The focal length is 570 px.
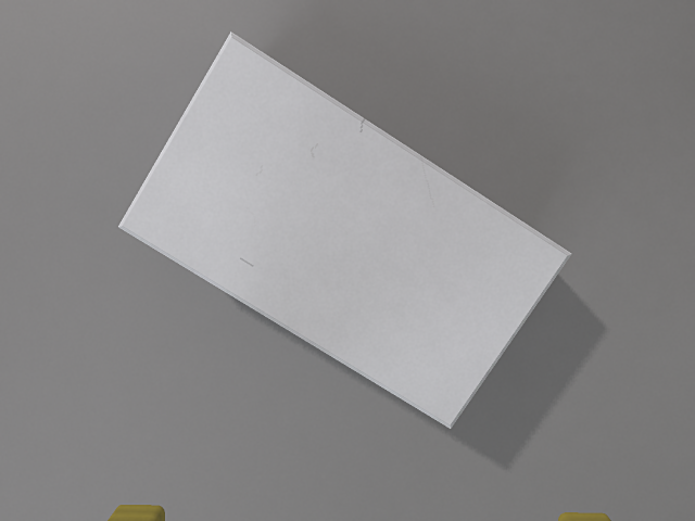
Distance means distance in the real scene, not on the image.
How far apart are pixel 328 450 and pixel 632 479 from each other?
8.8cm

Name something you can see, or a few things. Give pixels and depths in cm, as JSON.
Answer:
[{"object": "block", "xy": [341, 233], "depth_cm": 12.1}]

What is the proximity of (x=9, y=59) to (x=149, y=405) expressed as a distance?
0.099 m

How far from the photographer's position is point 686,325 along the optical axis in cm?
15.8

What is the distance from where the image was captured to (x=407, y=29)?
0.147m

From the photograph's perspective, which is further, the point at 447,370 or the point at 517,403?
the point at 517,403

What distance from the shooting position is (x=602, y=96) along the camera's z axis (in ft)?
0.490

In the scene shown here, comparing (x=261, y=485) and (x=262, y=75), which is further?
(x=261, y=485)

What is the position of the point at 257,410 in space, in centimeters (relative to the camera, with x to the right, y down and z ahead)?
(-2.5, 4.3, 16.1)

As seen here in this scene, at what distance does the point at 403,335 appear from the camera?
12.5 cm

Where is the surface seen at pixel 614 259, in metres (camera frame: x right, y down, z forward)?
(0.073, 0.000, 0.155)

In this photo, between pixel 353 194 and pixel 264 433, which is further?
pixel 264 433

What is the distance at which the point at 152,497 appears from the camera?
0.164 metres

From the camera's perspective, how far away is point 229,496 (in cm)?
16.5

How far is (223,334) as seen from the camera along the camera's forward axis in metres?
0.158

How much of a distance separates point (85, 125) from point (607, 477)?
0.575 ft

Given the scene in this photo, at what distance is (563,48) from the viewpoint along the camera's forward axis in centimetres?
14.8

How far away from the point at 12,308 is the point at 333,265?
96mm
